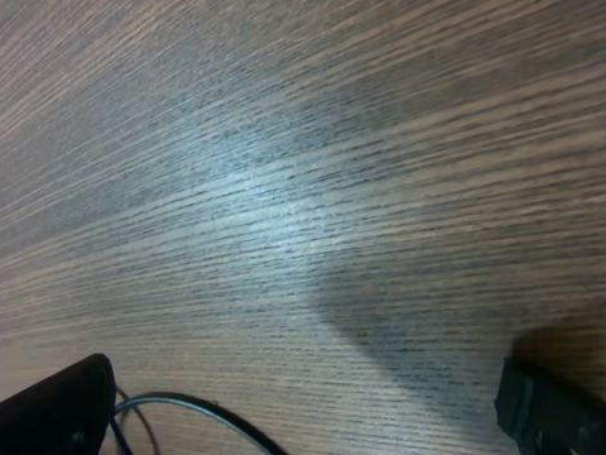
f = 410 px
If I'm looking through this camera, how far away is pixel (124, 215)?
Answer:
Roughly 16.7 centimetres.
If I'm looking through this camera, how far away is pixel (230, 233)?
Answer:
Roughly 13.8 centimetres.
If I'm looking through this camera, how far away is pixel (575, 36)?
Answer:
Roughly 8.0 centimetres.
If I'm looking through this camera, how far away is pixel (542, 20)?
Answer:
Roughly 8.3 centimetres.
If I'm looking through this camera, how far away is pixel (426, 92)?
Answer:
Roughly 9.7 centimetres.
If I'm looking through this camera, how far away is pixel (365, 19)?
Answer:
Roughly 10.2 centimetres.
